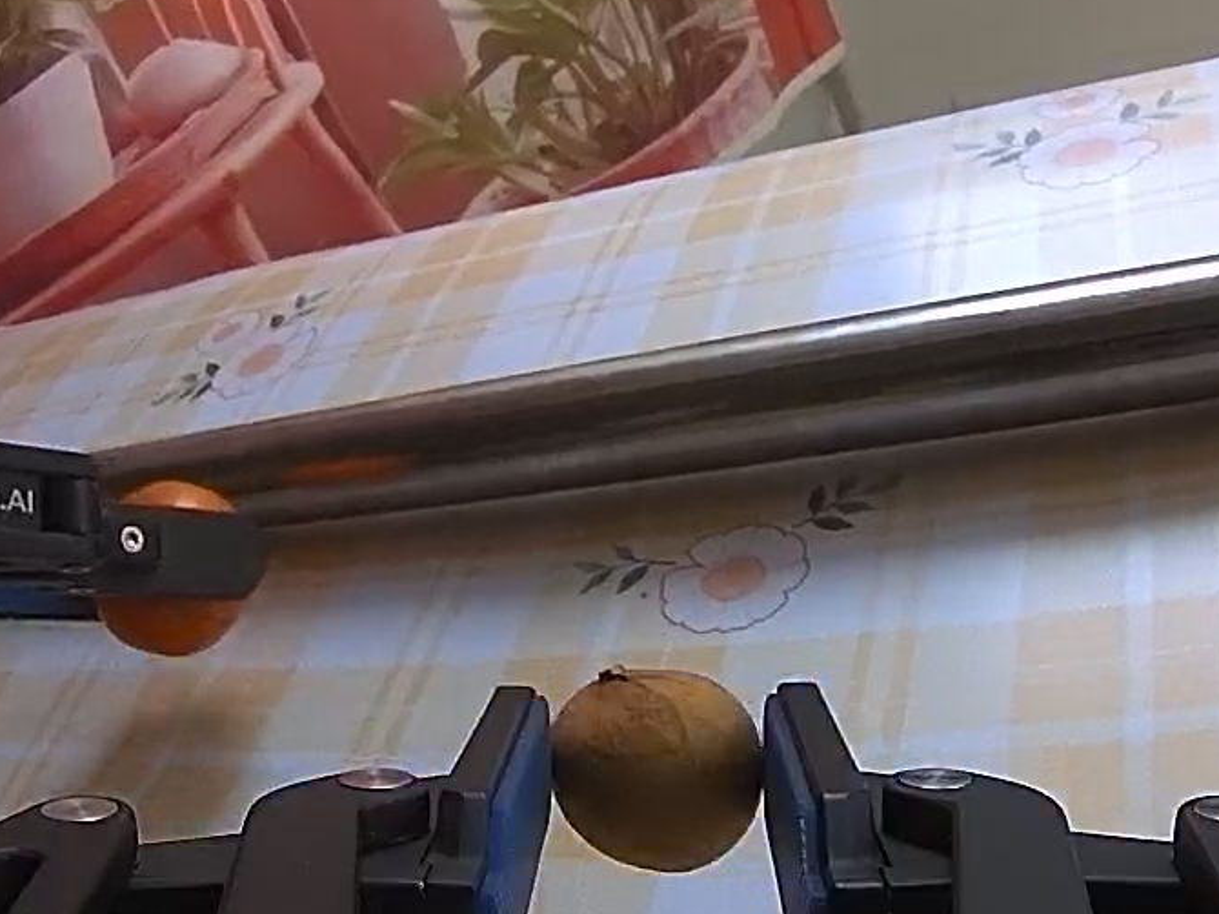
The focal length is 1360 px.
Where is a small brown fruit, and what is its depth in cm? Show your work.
Location: (657, 769)
Endpoints: (657, 669), (657, 873)
Apparent size = 873 − 669 = 204 px
Actual size ≈ 2.1 cm
Depth = focal length × actual size / apparent size = 1360 × 2.1 / 204 = 14.0 cm
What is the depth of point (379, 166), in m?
0.93
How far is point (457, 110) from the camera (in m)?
0.97
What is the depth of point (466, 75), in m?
0.97
